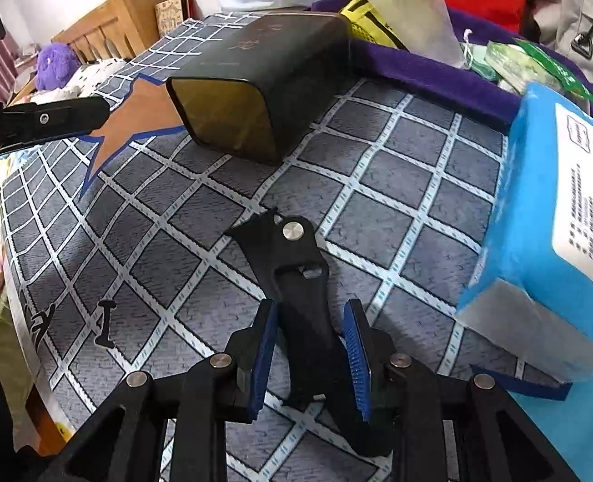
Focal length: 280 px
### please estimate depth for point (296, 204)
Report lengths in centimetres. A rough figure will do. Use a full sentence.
The distance from the camera to point (296, 204) is 15 centimetres.

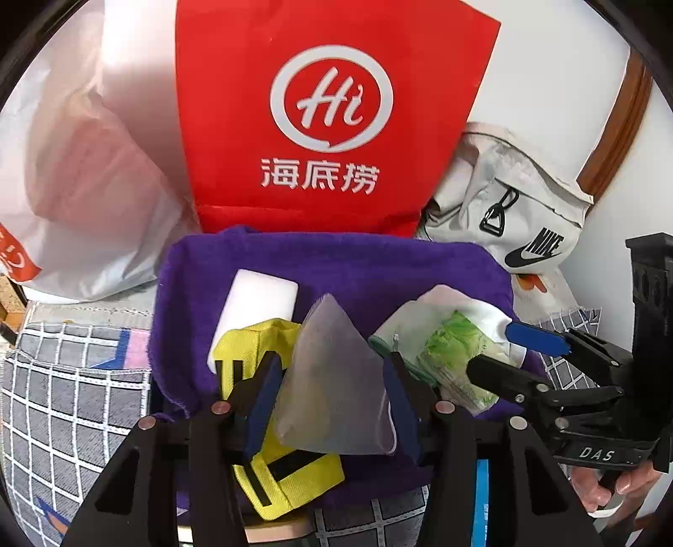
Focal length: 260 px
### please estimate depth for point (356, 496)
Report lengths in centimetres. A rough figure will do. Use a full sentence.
The distance from the camera to point (356, 496) is 12 centimetres.

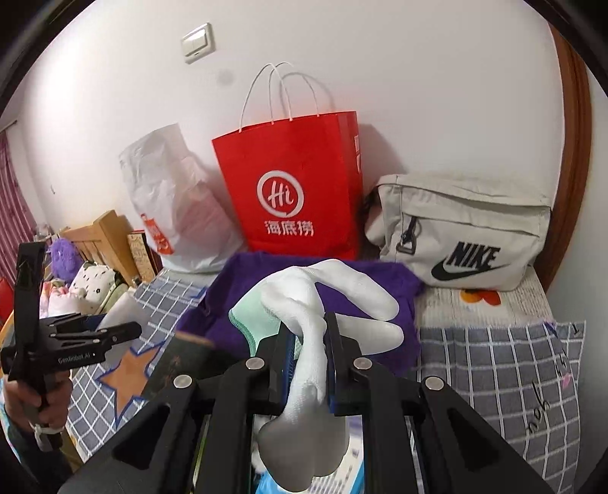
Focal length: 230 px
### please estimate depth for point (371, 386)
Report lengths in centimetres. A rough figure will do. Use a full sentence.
The distance from the camera to point (371, 386) is 6 centimetres.

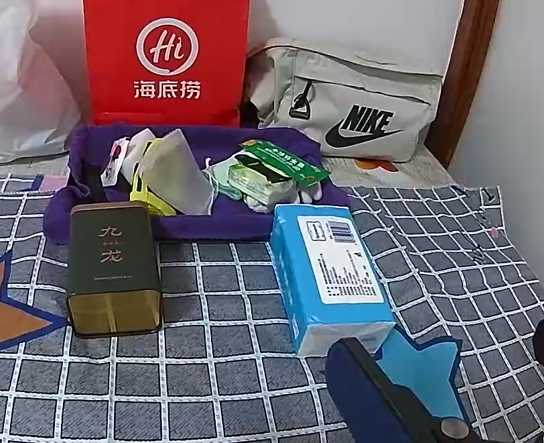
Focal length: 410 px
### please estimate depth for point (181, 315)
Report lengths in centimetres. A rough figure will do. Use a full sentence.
The distance from the camera to point (181, 315) is 38 centimetres.

